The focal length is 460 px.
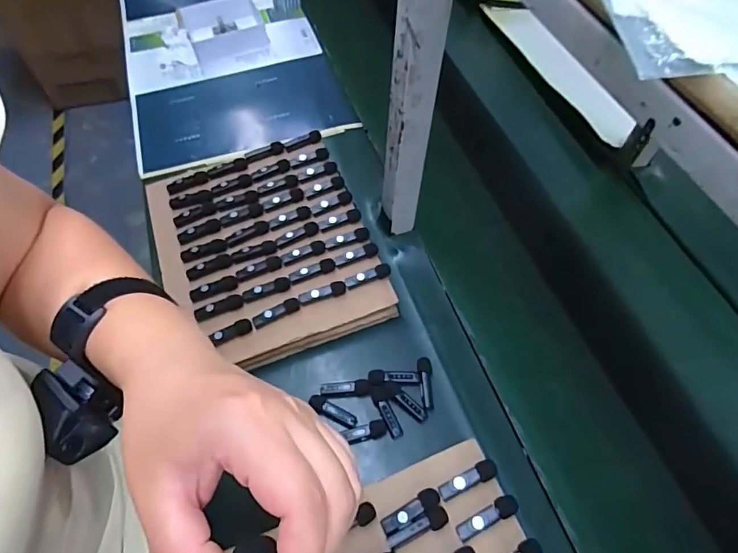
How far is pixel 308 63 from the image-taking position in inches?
37.83

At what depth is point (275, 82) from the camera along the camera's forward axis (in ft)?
3.034

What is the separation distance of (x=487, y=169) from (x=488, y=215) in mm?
148

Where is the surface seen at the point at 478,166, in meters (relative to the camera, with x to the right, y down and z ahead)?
(0.202, -0.203, 0.843)

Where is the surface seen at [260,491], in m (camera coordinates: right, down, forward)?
(-0.039, 0.079, 0.166)

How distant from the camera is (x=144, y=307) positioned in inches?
10.43

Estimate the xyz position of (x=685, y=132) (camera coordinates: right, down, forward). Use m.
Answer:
(0.171, -0.078, 0.248)

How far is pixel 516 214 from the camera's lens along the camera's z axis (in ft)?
2.608

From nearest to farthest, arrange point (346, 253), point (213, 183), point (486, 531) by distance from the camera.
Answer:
point (486, 531), point (346, 253), point (213, 183)

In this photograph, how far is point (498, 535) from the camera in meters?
0.452

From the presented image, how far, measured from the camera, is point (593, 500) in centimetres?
52.3

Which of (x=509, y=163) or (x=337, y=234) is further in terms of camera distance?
(x=509, y=163)

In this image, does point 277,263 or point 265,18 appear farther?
point 265,18

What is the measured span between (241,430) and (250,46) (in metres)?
0.983

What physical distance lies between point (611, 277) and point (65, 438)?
0.726 meters

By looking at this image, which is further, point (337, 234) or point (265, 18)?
point (265, 18)

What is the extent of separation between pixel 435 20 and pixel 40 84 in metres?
2.068

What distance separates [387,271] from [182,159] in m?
0.468

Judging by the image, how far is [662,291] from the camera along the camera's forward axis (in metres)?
0.679

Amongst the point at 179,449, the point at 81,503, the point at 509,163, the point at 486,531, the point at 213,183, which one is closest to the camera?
the point at 179,449

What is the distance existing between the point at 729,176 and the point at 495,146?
62.1cm

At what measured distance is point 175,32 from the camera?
1.008 metres

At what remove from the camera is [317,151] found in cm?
73.9
